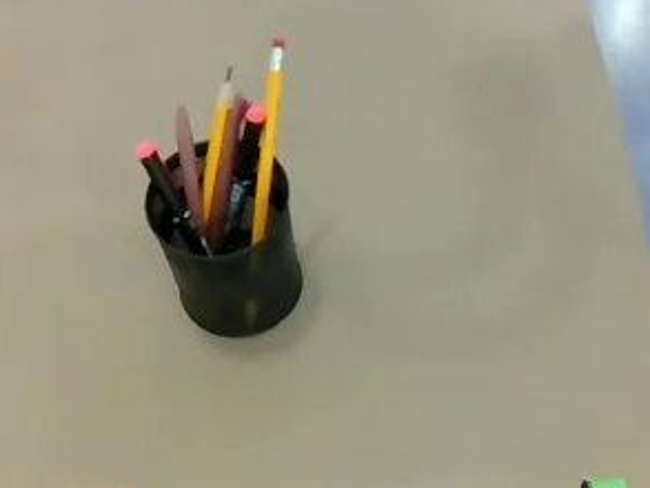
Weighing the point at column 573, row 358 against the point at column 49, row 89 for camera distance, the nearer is the point at column 573, row 358.
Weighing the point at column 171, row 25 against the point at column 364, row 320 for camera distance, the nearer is the point at column 364, row 320.
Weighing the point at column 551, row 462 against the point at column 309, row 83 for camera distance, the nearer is the point at column 551, row 462.
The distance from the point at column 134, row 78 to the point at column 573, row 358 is 40.4 centimetres.
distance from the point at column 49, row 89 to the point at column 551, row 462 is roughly 48.3 centimetres
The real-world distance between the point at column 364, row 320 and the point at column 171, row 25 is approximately 32.7 centimetres.
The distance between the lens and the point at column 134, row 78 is 63.8 centimetres.
